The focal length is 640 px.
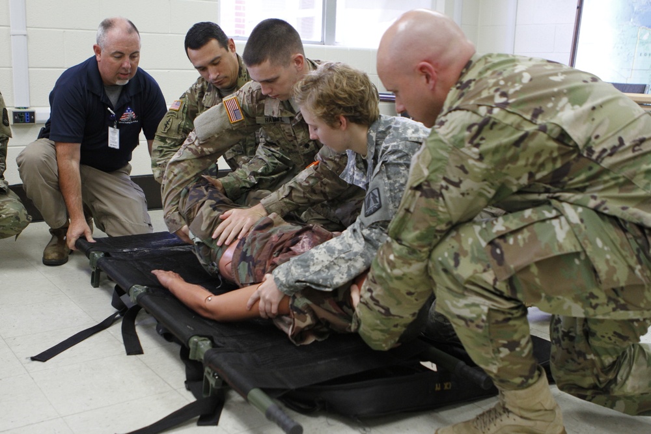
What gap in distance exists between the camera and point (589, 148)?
142 centimetres

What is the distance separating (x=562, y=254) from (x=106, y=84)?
266cm

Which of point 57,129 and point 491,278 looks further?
point 57,129

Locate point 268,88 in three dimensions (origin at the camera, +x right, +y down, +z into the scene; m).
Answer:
(-0.22, -0.50, 2.54)

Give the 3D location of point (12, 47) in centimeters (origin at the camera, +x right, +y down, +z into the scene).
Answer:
(-186, -101, 382)

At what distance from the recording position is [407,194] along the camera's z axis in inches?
59.9

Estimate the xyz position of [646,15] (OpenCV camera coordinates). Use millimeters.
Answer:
(2515, -1578, 5055)

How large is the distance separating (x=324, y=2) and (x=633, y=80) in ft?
8.55

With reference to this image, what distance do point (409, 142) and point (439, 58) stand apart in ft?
1.30

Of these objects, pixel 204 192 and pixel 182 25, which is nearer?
pixel 204 192

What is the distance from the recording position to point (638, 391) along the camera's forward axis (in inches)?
65.7

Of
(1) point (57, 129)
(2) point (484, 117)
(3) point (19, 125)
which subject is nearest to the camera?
(2) point (484, 117)

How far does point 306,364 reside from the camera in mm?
1780

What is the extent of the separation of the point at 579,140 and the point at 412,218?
1.32 feet

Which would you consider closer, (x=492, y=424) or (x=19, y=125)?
(x=492, y=424)

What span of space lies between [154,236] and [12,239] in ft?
3.30

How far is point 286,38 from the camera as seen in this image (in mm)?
2543

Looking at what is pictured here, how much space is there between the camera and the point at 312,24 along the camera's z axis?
17.9 feet

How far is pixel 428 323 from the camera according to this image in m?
2.10

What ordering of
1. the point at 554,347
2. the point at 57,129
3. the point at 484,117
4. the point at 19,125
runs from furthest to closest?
the point at 19,125 → the point at 57,129 → the point at 554,347 → the point at 484,117

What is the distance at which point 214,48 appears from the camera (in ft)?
10.1

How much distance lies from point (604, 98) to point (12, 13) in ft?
11.5

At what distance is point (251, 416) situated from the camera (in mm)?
1762
